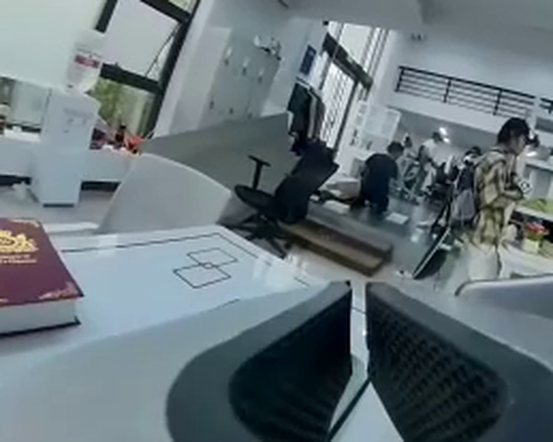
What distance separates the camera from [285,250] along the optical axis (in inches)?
118.22

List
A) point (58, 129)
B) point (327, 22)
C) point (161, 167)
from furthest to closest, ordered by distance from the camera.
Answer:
point (327, 22) > point (58, 129) > point (161, 167)

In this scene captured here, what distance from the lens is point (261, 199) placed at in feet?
9.328

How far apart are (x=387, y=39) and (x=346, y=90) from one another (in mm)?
970

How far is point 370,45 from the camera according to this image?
390.4cm

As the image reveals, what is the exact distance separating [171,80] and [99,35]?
1269 mm

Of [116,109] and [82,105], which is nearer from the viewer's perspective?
[82,105]

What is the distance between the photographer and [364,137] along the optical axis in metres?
4.288

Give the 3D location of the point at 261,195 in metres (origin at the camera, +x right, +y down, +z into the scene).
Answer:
(-0.134, -0.221, 2.901)

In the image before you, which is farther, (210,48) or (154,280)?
(210,48)

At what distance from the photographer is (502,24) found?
7.912 feet

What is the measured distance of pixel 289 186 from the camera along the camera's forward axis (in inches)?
117.48

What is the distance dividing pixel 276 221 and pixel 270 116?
4.656 feet

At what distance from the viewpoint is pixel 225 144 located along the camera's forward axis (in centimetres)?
322.0

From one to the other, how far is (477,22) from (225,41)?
273.4 centimetres

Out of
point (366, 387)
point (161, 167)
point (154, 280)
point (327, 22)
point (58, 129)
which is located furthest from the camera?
point (327, 22)

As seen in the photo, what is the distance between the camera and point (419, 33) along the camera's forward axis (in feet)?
9.607

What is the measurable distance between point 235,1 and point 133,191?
306.7cm

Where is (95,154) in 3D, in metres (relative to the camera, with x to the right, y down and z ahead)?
(-1.583, -0.493, 2.713)

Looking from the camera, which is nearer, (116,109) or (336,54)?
(116,109)

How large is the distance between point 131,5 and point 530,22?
408.6cm

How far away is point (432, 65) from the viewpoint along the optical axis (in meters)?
3.841

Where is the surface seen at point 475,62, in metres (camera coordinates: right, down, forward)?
(2.762, -2.138, 3.566)
